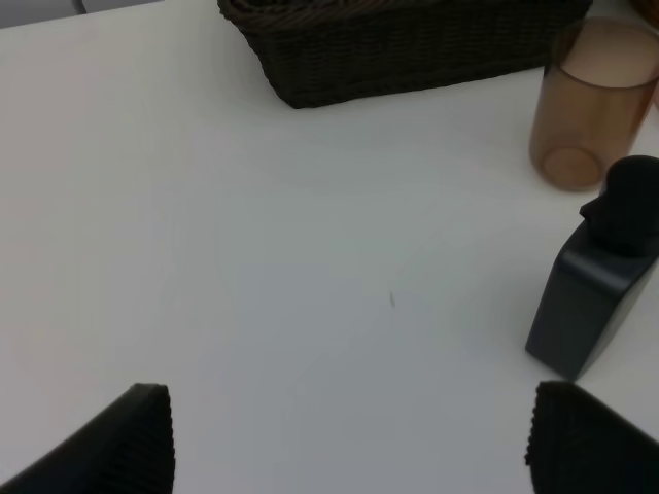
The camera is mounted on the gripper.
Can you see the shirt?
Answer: no
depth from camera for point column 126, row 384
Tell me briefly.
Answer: 0.360 meters.
